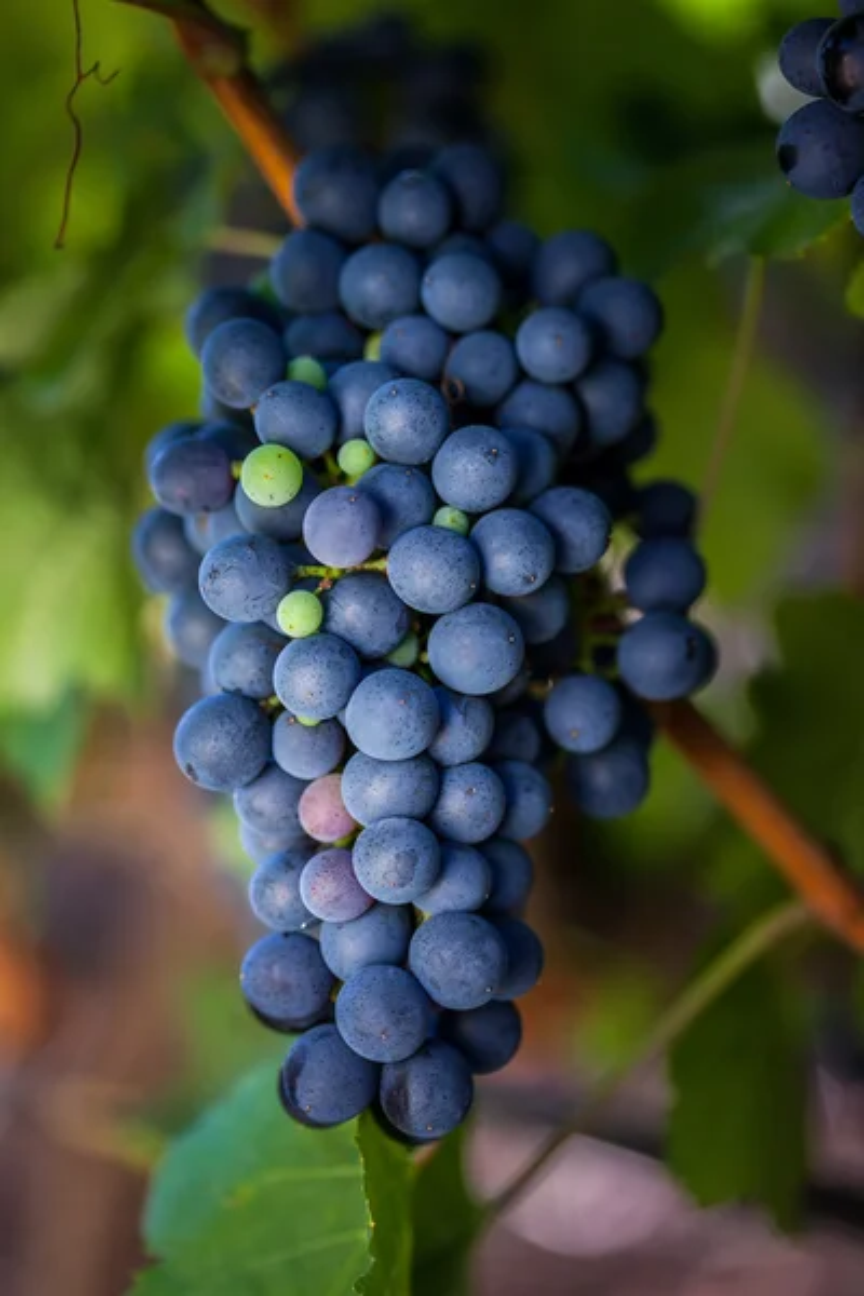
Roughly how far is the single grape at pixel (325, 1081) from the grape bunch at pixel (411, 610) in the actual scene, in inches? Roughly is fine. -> From the single grape at pixel (325, 1081) to the grape bunch at pixel (411, 610) it is 3 in.
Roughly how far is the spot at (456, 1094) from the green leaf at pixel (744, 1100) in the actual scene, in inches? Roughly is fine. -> From the spot at (456, 1094) to the green leaf at pixel (744, 1100) it is 6 in.
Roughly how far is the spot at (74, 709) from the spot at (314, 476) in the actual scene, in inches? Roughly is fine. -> From the spot at (74, 709) to the spot at (314, 476) it is 8 in.
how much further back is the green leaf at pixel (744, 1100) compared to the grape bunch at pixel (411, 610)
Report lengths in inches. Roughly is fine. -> The depth of the green leaf at pixel (744, 1100) exceeds that of the grape bunch at pixel (411, 610) by 5 in.
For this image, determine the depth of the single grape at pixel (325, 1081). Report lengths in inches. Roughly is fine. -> From the lens, the single grape at pixel (325, 1081) is about 11 in away.
